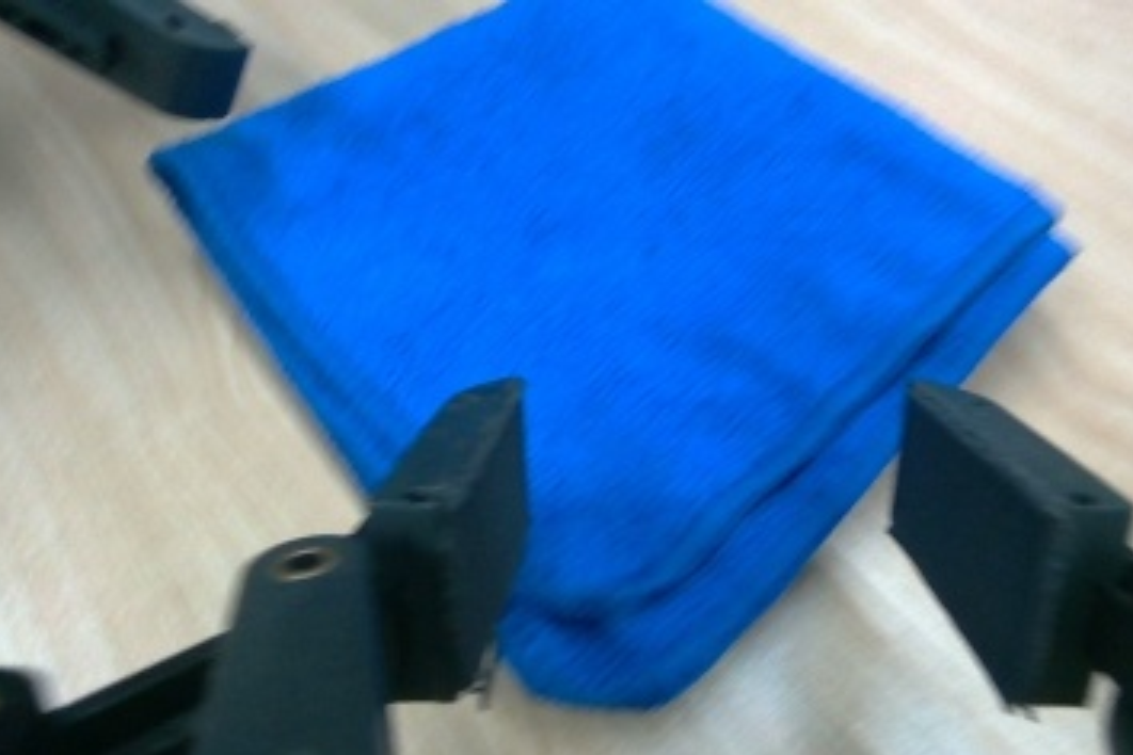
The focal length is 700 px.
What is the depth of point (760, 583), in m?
0.119
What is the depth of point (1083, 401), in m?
0.148
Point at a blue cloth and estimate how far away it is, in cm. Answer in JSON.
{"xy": [590, 203], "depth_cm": 15.8}
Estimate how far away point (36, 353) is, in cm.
15.7
